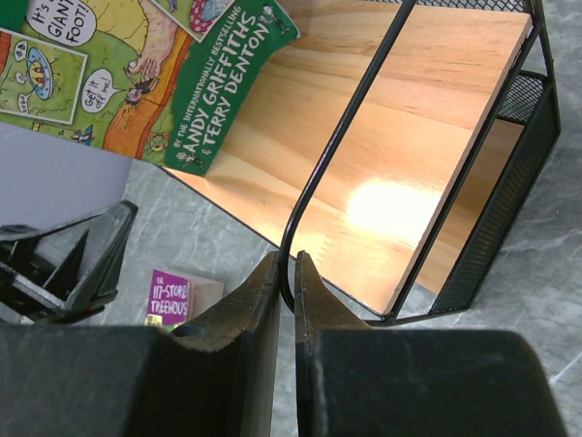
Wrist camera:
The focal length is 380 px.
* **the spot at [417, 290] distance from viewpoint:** 0.341 meters
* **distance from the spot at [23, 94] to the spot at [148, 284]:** 0.456 meters
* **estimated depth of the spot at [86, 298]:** 0.280 meters
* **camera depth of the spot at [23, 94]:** 0.185 meters
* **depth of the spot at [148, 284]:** 0.601 meters
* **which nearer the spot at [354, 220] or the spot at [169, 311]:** the spot at [354, 220]
